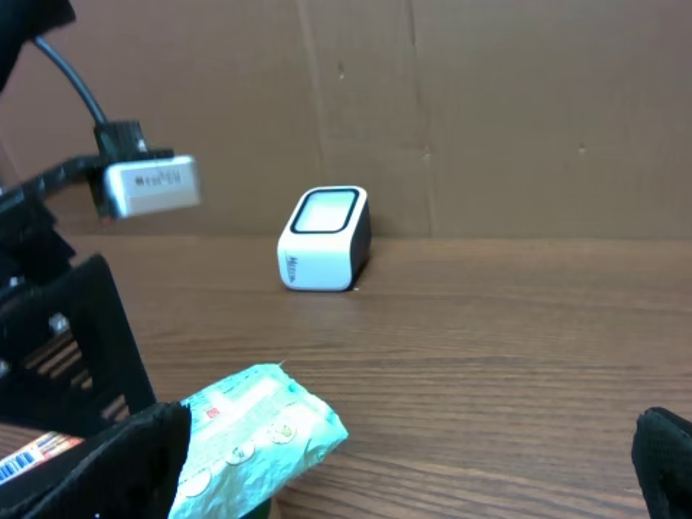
Which of the pale green packet located at (x=267, y=430) or the small white barcode scanner located at (x=325, y=240) would a wiper moving downward from the image's top border reach sooner? -> The small white barcode scanner
If a waterline drawn on the image rose steadily from its bottom edge, which of the small white barcode scanner located at (x=325, y=240) or the pale green packet located at (x=267, y=430) would it reach first? -> The pale green packet
